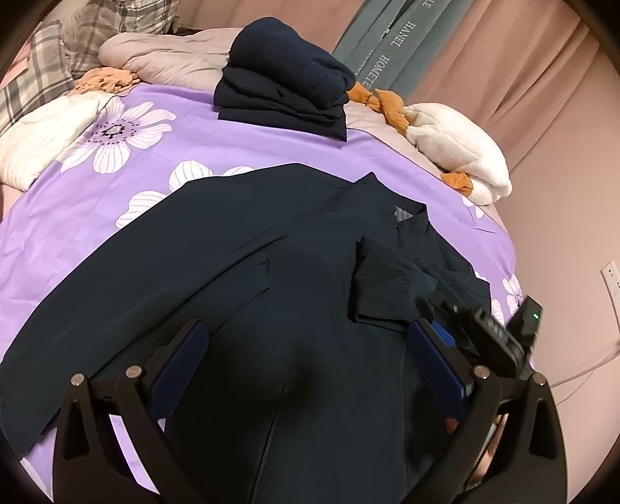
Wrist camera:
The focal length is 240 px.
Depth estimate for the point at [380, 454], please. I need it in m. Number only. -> 0.180
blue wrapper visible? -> no
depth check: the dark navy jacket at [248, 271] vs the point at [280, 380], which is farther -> dark navy jacket at [248, 271]
